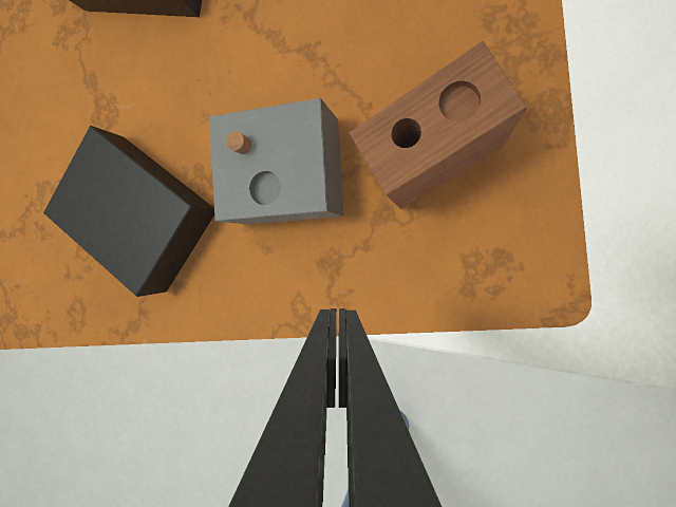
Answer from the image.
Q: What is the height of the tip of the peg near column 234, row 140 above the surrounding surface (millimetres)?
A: 9 mm
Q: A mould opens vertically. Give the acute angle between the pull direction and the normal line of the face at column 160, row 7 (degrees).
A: 90°
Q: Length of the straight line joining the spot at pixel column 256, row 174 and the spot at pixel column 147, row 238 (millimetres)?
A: 85 mm
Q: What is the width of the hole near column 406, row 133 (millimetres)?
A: 13 mm
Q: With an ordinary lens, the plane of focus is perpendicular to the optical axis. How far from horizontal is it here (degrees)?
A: 15°
